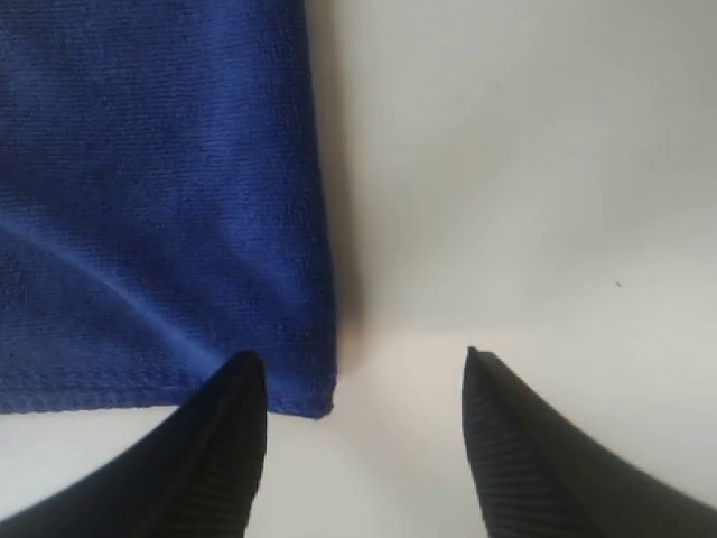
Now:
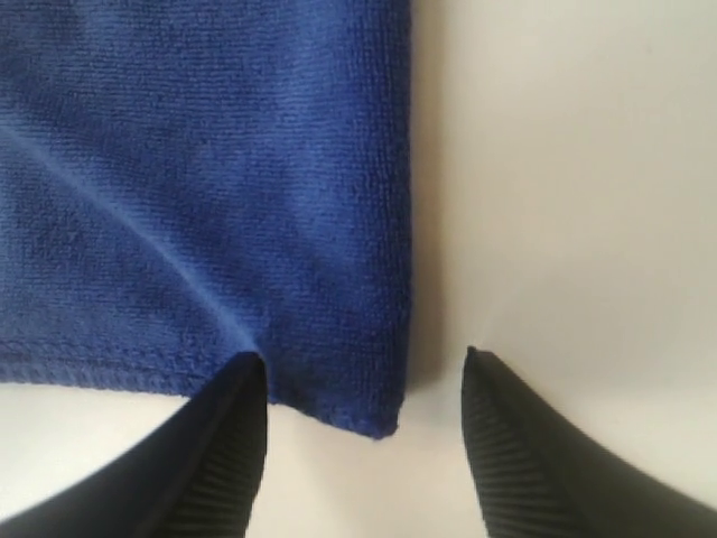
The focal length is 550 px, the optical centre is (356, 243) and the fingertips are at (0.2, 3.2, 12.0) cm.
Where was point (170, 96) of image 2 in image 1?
[100, 144]
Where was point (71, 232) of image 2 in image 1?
[15, 273]
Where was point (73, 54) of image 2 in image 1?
[1, 110]
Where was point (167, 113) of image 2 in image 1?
[98, 159]
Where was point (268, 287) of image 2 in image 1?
[211, 305]
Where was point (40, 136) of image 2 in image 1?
out of view
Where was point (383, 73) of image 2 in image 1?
[293, 120]
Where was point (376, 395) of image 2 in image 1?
[314, 384]
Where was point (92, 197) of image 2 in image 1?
[35, 241]
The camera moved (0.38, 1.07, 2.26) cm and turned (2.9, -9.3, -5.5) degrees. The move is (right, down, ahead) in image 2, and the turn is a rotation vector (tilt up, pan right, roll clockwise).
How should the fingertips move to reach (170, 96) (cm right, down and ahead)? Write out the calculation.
Match in image 1: (100, 144)
Lens distortion: small
Corrected for the turn = (100, 144) rotated by (-2.9, 9.3, 5.5) degrees = (212, 159)
Parallax in y = 159 - 96 = 63 px
Pixels from centre = 159 - 243 = -84 px
Depth = (focal length * move down - pixels from centre * move ahead) / parallax = (550 * 1.07 - (-84) * 2.26) / 63 = (588.5 - (-189.84)) / 63 = 778.34 / 63 = 12.4 cm
Right of the camera = (x - centre x) * depth / focal length = (170 - 356) * 12.4 / 550 = -4.2 cm
Down from the camera = (y - centre y) * depth / focal length = (96 - 243) * 12.4 / 550 = -3.3 cm
From the fingertips = (right, down, depth) - fingertips = (-4.2, -3.3, 12.4) - (0.2, 3.2, 12.0) = (-4.4, -6.5, 0.4) cm
Is that point where the fingertips would close? no
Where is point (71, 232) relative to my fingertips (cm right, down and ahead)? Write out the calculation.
Match in image 1: (15, 273)
Lens distortion: small
Corrected for the turn = (15, 273) rotated by (-2.9, 9.3, 5.5) degrees = (125, 271)
Parallax in x = 125 - 71 = 54 px
Pixels from centre = 125 - 356 = -231 px
Depth = (focal length * move right - pixels from centre * move ahead) / parallax = (550 * 0.38 - (-231) * 2.26) / 54 = (209 - (-522.06)) / 54 = 731.06 / 54 = 13.5 cm
Right of the camera = (x - centre x) * depth / focal length = (71 - 356) * 13.5 / 550 = -7.0 cm
Down from the camera = (y - centre y) * depth / focal length = (232 - 243) * 13.5 / 550 = -0.3 cm
From the fingertips = (right, down, depth) - fingertips = (-7.0, -0.3, 13.5) - (0.2, 3.2, 12.0) = (-7.2, -3.5, 1.5) cm
Is that point where the fingertips would close? no
